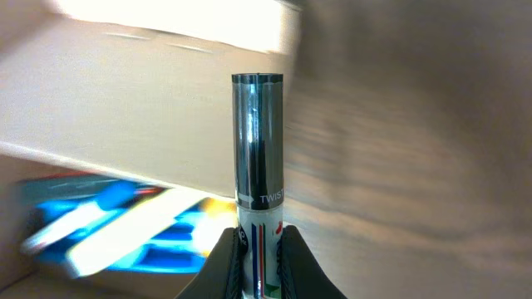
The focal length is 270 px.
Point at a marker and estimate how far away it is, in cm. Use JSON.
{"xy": [258, 87], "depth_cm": 7.0}
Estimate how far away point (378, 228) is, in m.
0.234
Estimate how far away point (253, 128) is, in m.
0.072
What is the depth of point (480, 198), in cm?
22.8
